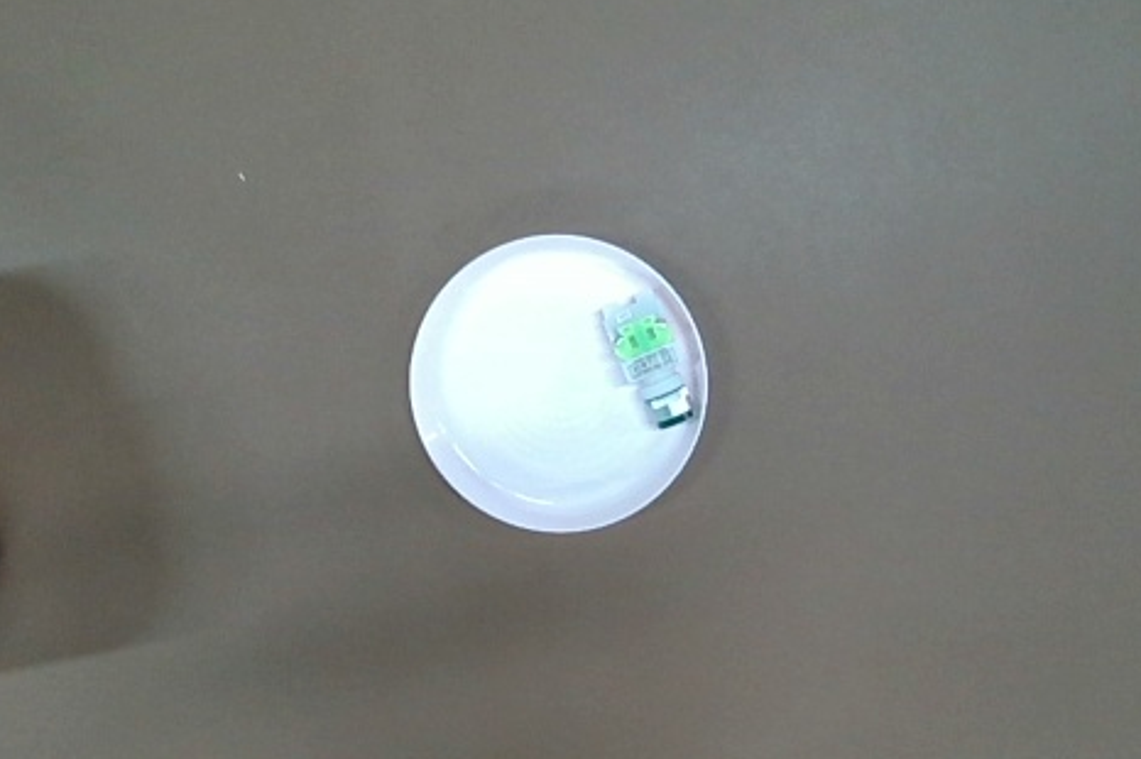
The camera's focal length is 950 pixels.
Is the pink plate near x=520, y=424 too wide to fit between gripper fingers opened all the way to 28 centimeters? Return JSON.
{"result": false}
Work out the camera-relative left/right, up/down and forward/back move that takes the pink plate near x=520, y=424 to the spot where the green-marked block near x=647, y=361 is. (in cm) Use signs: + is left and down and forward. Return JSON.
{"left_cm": -7.9, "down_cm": -3.6, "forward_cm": -3.5}
